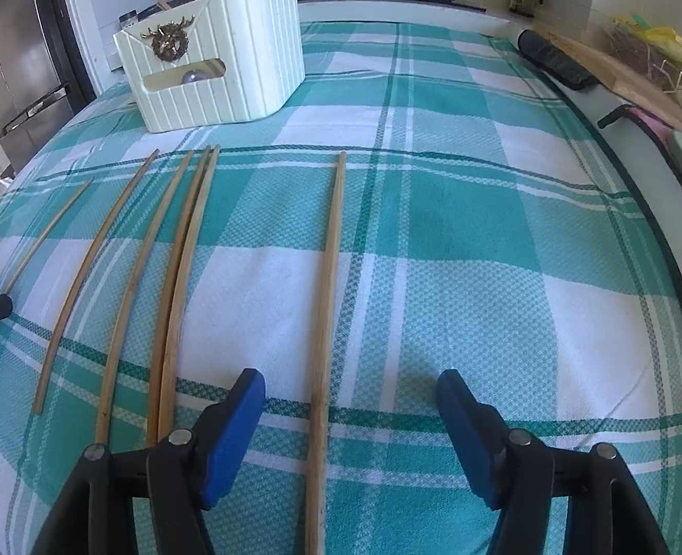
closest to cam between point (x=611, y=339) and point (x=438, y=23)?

point (x=611, y=339)

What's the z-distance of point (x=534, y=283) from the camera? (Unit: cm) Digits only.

14.1

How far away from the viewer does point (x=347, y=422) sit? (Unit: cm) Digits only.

11.3

